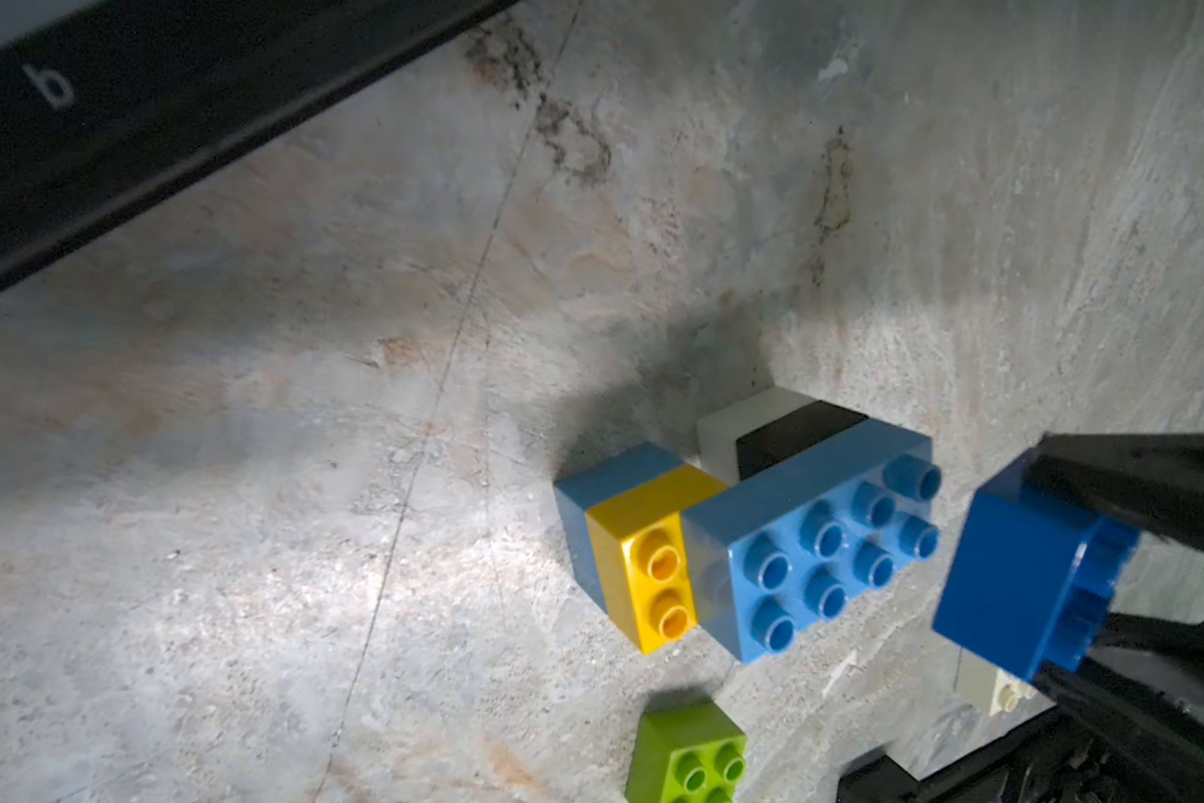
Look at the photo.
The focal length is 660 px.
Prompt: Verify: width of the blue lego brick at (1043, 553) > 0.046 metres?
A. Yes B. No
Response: B. No

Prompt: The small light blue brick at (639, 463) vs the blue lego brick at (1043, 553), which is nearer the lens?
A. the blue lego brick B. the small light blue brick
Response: A. the blue lego brick

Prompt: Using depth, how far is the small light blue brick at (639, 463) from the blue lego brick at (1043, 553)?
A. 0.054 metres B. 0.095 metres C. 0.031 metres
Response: B. 0.095 metres

